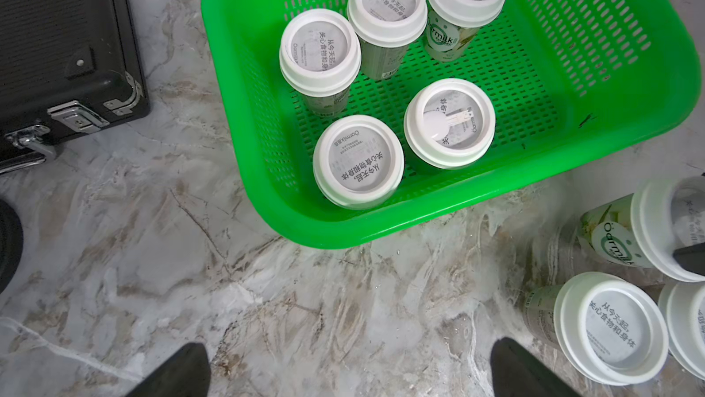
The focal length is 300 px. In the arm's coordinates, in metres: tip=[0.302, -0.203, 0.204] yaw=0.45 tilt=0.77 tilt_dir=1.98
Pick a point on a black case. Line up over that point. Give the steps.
Black case: pixel (36, 78)
Going straight down, the gripper lands at: (340, 306)
Offset right in the picture ≈ -0.267 m
Offset up in the picture ≈ 0.179 m
Picture right, in the arm's axes = (cos(yaw), sin(yaw)) = (cos(0.45), sin(0.45)) = (0.900, 0.435)
Picture up, in the arm's axes = (-sin(yaw), cos(yaw)) = (-0.435, 0.900)
Move = offset right · picture right + offset up · picture up = -0.267 · (0.900, 0.435) + 0.179 · (-0.435, 0.900) = (-0.318, 0.045) m
New position = tip + move = (0.302, -0.203) + (-0.318, 0.045) = (-0.016, -0.158) m
Distance to move = √((-0.318)² + 0.045²) = 0.321 m
Lined up before moving (within 0.02 m)? 0.321 ≥ 0.02, so no
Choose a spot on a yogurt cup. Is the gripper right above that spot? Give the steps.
Yogurt cup: pixel (319, 43)
Going straight down, the gripper lands at: (340, 306)
Offset right in the picture ≈ -0.020 m
Offset up in the picture ≈ 0.197 m
Picture right, in the arm's axes = (cos(yaw), sin(yaw)) = (cos(0.45), sin(0.45)) = (0.900, 0.435)
Picture up, in the arm's axes = (-sin(yaw), cos(yaw)) = (-0.435, 0.900)
Move = offset right · picture right + offset up · picture up = -0.020 · (0.900, 0.435) + 0.197 · (-0.435, 0.900) = (-0.104, 0.169) m
New position = tip + move = (0.302, -0.203) + (-0.104, 0.169) = (0.198, -0.034) m
Distance to move = √((-0.104)² + 0.169²) = 0.198 m
Lined up (within 0.02 m)? 0.198 ≥ 0.02, so no
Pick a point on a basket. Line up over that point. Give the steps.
Basket: pixel (582, 61)
Going straight down, the gripper lands at: (340, 306)
Offset right in the picture ≈ 0.243 m
Offset up in the picture ≈ 0.220 m
Picture right, in the arm's axes = (cos(yaw), sin(yaw)) = (cos(0.45), sin(0.45)) = (0.900, 0.435)
Picture up, in the arm's axes = (-sin(yaw), cos(yaw)) = (-0.435, 0.900)
Move = offset right · picture right + offset up · picture up = 0.243 · (0.900, 0.435) + 0.220 · (-0.435, 0.900) = (0.123, 0.304) m
New position = tip + move = (0.302, -0.203) + (0.123, 0.304) = (0.425, 0.101) m
Distance to move = √(0.123² + 0.304²) = 0.328 m
Lined up before moving (within 0.02 m)? 0.328 ≥ 0.02, so no
